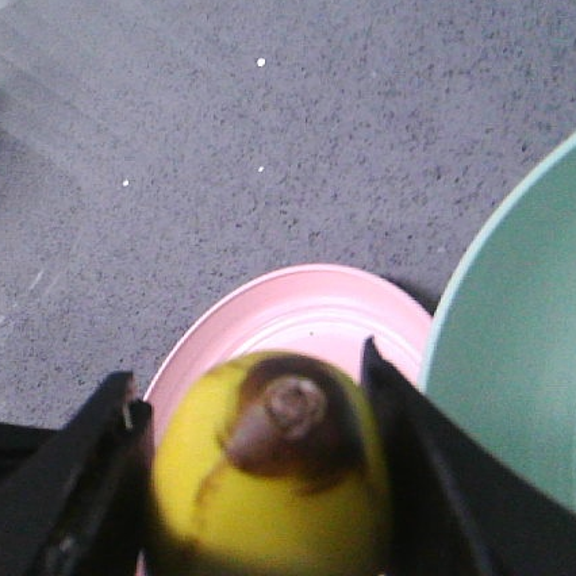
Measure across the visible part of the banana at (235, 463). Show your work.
Real span ≈ 2.9 cm
Opposite edges: (154, 463), (384, 463)
Apparent span = 384 - 154 = 230 px
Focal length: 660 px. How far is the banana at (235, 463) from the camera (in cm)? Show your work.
Depth = focal length · real span / apparent span = 660 · 2.9 / 230 = 8.3 cm
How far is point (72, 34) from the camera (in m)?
0.78
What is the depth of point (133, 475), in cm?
8.0
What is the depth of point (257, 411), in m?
0.08
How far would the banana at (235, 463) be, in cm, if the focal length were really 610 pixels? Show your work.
Depth = focal length · real span / apparent span = 610 · 2.9 / 230 = 7.7 cm
